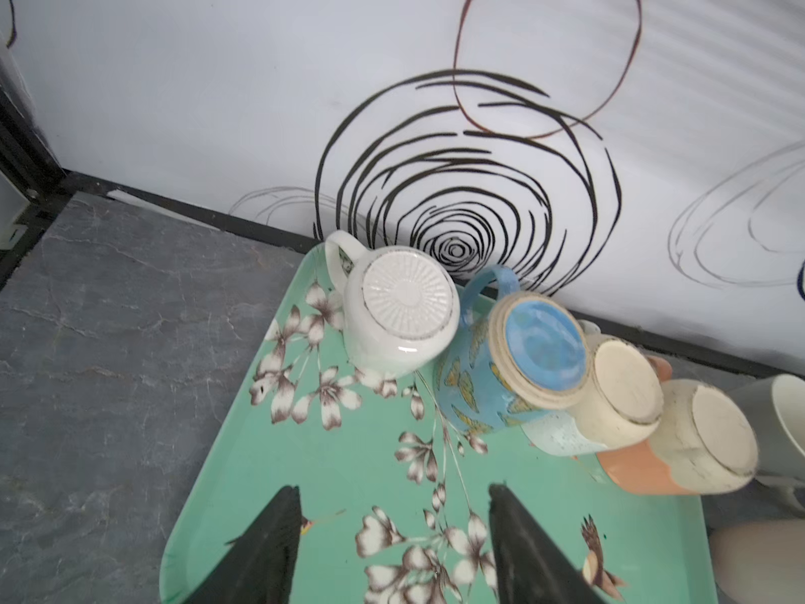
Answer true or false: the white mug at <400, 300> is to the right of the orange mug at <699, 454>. False
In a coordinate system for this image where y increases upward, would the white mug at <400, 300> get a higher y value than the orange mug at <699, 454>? Yes
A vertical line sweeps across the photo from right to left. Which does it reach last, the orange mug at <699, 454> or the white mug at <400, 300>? The white mug
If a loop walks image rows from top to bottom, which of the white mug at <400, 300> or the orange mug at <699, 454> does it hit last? The orange mug
